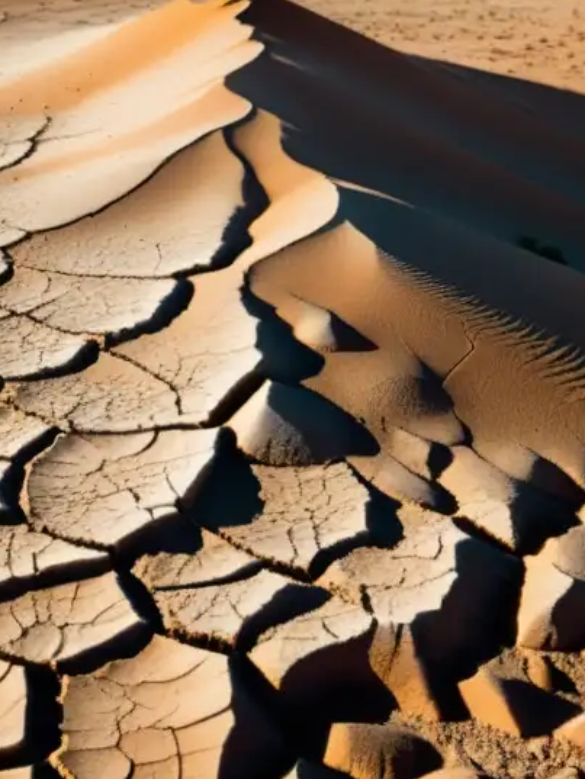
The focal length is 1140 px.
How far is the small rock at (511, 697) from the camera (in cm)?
201.0
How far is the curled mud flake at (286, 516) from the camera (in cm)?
243.9
